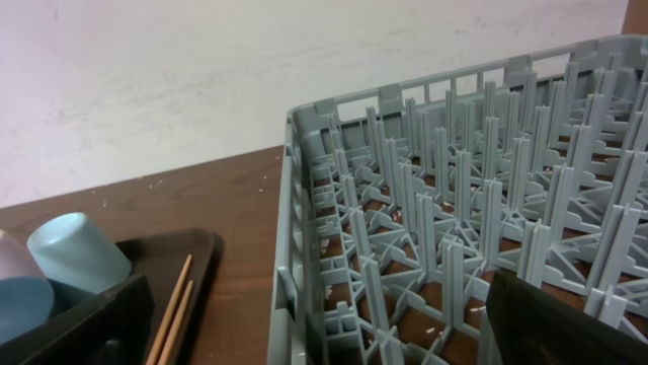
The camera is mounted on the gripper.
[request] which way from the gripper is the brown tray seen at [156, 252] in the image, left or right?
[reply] Left
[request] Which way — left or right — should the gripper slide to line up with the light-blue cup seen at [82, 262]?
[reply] Left
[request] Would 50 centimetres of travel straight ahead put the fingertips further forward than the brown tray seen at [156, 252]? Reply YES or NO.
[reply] YES
